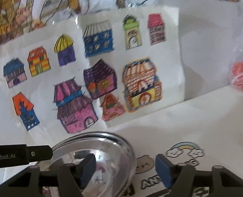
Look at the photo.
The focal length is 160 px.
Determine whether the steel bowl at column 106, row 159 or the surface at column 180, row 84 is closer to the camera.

That's the steel bowl at column 106, row 159.

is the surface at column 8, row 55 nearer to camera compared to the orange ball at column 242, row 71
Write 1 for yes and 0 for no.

1

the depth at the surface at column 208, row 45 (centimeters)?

Roughly 35.2 centimeters from the viewpoint.

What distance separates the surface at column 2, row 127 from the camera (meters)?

0.294 meters, roughly.

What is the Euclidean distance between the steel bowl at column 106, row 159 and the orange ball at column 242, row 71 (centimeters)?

Around 37.5 centimeters.

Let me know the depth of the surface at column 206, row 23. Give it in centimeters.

Close to 33.2 centimeters.

